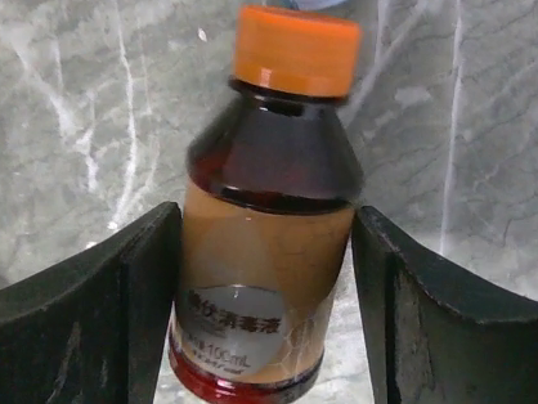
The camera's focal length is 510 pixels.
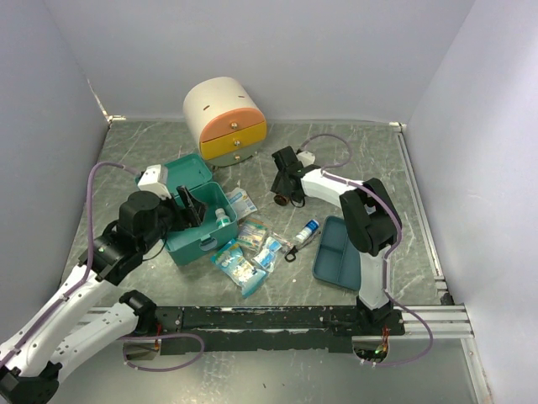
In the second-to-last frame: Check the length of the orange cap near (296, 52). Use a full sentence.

End to end, the orange cap near (296, 52) spans about 2.8 cm.

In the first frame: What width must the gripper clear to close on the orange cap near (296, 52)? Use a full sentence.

Side to side, the width of the orange cap near (296, 52) is about 1.9 cm.

